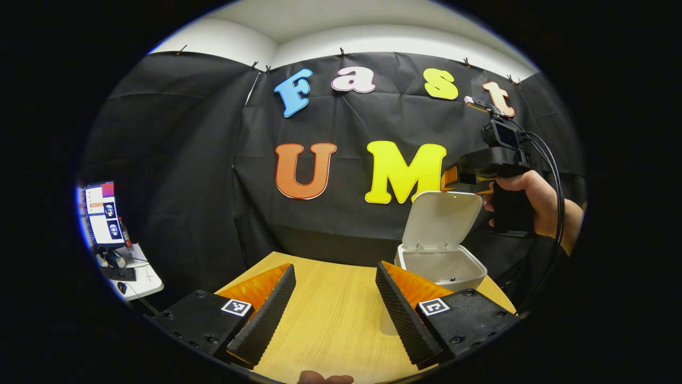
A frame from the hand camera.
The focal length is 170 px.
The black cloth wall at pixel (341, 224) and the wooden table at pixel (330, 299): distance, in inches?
They're about 13.9 in apart.
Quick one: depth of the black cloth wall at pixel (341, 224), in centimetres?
The camera is 70.6 cm from the black cloth wall at pixel (341, 224).
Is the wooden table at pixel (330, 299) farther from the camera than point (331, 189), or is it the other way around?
Probably point (331, 189).
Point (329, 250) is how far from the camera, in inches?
The depth is 28.7 in.
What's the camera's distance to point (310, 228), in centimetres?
73.6 cm, roughly.
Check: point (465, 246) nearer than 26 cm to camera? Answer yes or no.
no
